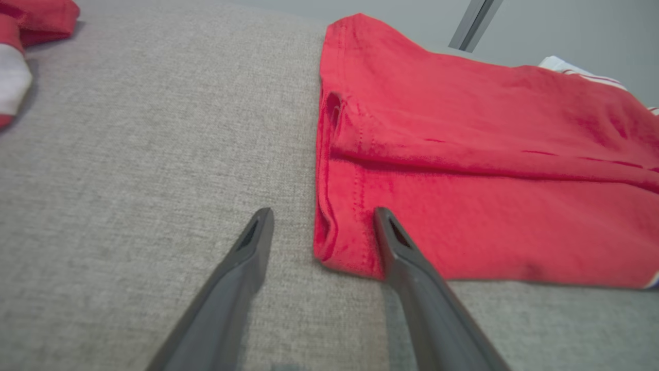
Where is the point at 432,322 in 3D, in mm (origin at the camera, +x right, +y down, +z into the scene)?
(25, 31, 62)

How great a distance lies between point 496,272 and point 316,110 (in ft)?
0.389

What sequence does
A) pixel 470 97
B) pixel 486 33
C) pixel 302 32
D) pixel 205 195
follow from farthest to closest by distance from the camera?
pixel 486 33 → pixel 302 32 → pixel 470 97 → pixel 205 195

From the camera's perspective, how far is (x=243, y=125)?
0.127 metres

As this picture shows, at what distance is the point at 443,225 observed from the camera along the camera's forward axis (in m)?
0.109

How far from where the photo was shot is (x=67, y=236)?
82 mm

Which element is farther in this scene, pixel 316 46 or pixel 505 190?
pixel 316 46

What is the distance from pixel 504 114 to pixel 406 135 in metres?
0.111

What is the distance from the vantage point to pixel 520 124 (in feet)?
0.565

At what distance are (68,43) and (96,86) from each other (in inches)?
2.52

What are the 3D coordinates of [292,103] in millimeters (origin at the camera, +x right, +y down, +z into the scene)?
(-21, -53, 145)

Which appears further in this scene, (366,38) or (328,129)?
(366,38)

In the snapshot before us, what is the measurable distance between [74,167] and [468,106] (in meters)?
0.220

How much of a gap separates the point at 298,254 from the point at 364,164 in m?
0.053

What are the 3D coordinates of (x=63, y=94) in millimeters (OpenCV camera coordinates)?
(-134, -51, 120)

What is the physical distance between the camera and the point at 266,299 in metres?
0.083

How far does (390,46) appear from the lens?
19.7cm

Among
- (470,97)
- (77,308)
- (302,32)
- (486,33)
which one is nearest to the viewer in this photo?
(77,308)

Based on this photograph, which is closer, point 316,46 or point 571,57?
point 316,46

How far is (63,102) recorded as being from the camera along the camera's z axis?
0.117 m

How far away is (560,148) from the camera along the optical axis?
15.1 centimetres

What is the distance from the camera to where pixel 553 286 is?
106mm

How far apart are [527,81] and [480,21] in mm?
449
